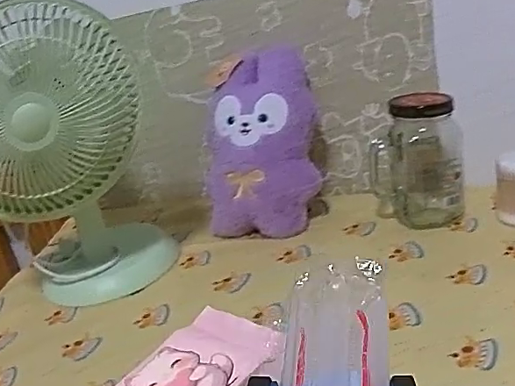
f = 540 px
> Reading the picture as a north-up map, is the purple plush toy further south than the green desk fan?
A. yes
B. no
A
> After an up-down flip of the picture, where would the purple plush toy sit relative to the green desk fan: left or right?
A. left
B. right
B
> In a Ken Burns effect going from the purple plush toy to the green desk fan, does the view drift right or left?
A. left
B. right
A
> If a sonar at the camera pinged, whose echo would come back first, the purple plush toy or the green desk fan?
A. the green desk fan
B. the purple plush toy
A
